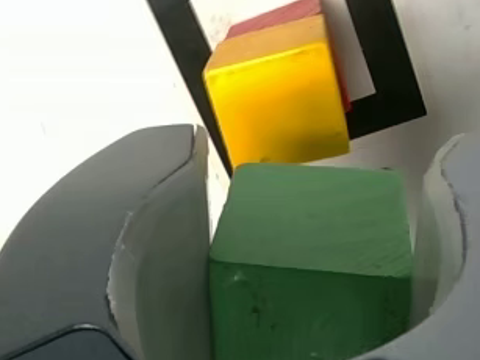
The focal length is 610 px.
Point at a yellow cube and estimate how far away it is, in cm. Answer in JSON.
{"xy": [269, 79], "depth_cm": 19.5}
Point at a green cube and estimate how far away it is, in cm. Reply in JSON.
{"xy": [346, 288], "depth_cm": 11.7}
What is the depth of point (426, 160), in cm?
28.6
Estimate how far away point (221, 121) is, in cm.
20.5
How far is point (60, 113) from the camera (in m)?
0.30
